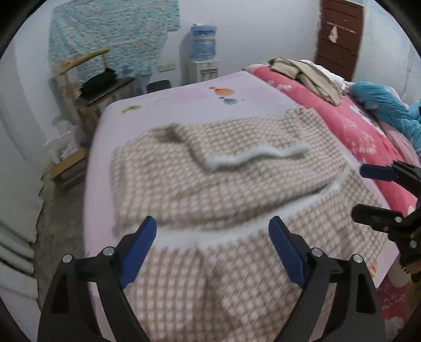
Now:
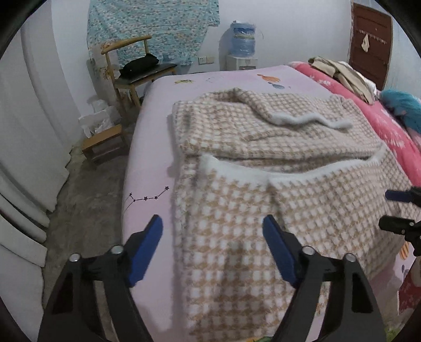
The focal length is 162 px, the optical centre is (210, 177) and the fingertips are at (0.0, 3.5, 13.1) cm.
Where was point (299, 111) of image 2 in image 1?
[241, 147]
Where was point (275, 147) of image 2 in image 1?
[205, 205]
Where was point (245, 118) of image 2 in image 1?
[180, 165]
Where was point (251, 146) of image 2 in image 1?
[180, 206]
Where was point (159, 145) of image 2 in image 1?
[103, 201]
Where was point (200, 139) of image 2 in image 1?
[129, 207]
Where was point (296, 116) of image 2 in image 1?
[236, 154]
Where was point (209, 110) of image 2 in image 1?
[142, 162]
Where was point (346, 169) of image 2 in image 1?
[290, 218]
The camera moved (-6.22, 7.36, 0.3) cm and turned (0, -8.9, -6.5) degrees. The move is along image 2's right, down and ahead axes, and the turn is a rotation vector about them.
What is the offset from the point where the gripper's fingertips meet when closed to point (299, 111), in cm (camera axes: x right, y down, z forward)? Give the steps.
In image 1: (241, 147)
Lens distortion: too large to triangulate
Estimated depth ≈ 23.1 cm
Right of the camera ≈ 15.2 cm
Down from the camera ≈ -11.2 cm
From the fingertips = (right, down, depth) - fingertips = (15.2, -11.2, 23.1) - (0.0, 3.5, 13.1) = (15.2, -14.7, 10.0) cm
Would the fingertips close on that exact spot? no
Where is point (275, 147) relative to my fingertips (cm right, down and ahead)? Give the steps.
In image 1: (205, 205)
Lens distortion: small
Corrected for the turn = (205, 205) rotated by (0, 8.9, 6.5) degrees = (227, 206)
Shift in y = 206 - 147 = 59 px
Pixels from centre = 206 - 177 = 29 px
Depth = (focal length * move down - pixels from centre * move ahead) / shift = (162 * 7.36 - 29 * 0.3) / 59 = (1192.32 - 8.7) / 59 = 1183.62 / 59 = 20.1 cm
Right of the camera ≈ 8.6 cm
Down from the camera ≈ -3.9 cm
From the fingertips = (right, down, depth) - fingertips = (8.6, -3.9, 20.1) - (0.0, 3.5, 13.1) = (8.6, -7.4, 7.0) cm
Would the fingertips close on that exact spot? no
